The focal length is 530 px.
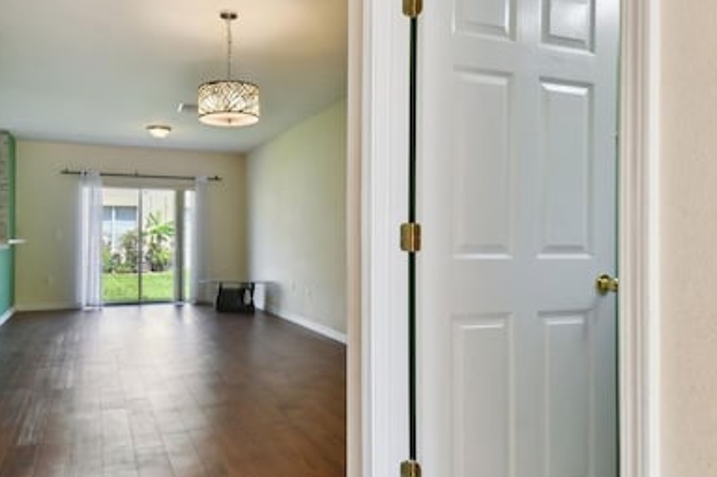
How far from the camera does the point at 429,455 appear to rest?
1.62 m

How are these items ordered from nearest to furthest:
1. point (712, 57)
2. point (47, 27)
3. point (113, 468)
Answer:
point (712, 57), point (113, 468), point (47, 27)

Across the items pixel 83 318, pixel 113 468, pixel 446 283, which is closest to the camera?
pixel 446 283

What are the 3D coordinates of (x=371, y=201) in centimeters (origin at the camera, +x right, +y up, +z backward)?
(3, 11, -162)

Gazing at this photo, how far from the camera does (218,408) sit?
323 centimetres

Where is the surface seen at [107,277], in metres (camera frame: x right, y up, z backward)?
(-3.96, -0.62, -7.82)

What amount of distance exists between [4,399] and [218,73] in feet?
10.1

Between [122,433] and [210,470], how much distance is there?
27.9 inches

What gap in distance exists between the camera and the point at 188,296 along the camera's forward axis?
830 centimetres

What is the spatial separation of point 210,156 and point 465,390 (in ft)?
24.8

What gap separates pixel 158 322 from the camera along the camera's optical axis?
6.44 m

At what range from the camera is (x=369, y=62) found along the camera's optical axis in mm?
1627

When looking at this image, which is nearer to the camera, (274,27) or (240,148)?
(274,27)

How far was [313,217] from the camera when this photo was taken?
6.44 meters

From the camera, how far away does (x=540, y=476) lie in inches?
69.9

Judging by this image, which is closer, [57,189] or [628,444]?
[628,444]

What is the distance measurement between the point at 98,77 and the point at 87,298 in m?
4.04

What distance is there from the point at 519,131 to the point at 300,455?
5.97 feet

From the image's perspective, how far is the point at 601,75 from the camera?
1.90m

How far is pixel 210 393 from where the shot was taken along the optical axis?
3546mm

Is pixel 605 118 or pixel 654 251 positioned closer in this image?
pixel 654 251

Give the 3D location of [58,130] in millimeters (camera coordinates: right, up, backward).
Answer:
(-4001, 1447, -6562)

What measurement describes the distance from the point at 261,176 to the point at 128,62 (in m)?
3.90
